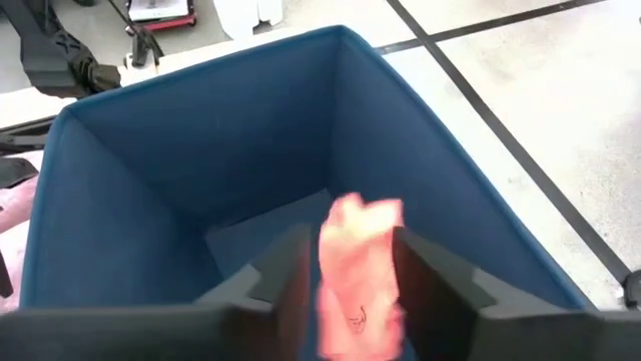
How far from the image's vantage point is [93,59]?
46.8 centimetres

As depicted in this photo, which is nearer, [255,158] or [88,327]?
[88,327]

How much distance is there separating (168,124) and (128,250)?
0.387 feet

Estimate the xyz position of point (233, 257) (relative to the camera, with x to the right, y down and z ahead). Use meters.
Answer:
(-0.123, 0.102, 0.449)

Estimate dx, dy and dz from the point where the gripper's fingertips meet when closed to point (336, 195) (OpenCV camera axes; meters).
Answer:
(0.010, -0.001, 0.378)

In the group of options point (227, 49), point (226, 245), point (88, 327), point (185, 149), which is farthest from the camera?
point (227, 49)

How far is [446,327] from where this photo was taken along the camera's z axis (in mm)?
71

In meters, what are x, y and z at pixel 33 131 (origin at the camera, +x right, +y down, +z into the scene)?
(-0.495, -0.088, 0.552)

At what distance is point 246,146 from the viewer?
1.199 ft

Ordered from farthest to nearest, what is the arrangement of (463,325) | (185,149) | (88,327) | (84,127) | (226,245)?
1. (226,245)
2. (185,149)
3. (84,127)
4. (463,325)
5. (88,327)

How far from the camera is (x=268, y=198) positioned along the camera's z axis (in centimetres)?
46.0

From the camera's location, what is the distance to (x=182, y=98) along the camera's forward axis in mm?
293

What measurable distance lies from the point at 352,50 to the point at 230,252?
307mm

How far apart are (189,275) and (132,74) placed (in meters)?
0.444

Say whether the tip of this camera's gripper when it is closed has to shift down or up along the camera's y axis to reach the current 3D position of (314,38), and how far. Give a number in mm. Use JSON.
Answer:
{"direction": "up", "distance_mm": 151}

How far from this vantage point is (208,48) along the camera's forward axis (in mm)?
680

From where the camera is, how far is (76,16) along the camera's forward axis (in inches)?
74.96

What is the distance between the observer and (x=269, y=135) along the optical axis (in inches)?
14.39

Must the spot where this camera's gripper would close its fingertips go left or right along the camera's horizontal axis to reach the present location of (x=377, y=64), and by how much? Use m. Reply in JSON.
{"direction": "right", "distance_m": 0.036}

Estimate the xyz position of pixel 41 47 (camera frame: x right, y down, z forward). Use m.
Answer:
(-0.356, -0.172, 0.409)

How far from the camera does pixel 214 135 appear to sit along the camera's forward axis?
1.103ft

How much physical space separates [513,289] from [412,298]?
1.12 inches

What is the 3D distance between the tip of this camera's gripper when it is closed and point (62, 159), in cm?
23.5

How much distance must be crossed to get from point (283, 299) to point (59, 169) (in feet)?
0.787

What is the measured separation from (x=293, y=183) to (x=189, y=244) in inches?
6.08

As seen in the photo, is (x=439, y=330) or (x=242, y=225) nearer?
(x=439, y=330)

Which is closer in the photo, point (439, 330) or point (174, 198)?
point (439, 330)
